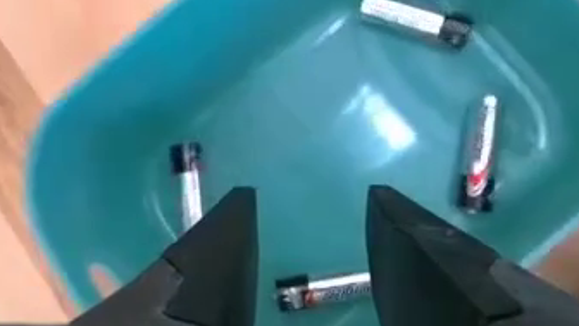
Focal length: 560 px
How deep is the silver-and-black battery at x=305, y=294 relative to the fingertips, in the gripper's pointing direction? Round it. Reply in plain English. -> The axial distance from the jaws to the silver-and-black battery at x=305, y=294 is 10 cm.
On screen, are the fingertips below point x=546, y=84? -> Yes.
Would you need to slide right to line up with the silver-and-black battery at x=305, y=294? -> yes
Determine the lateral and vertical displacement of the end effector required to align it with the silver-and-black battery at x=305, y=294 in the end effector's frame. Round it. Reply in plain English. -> In the tool frame, pointing the fingers straight at the silver-and-black battery at x=305, y=294 calls for a shift of 1 cm to the right and 9 cm down.
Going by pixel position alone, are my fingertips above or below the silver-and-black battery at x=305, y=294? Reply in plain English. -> The fingertips appear above the silver-and-black battery at x=305, y=294 in the image.
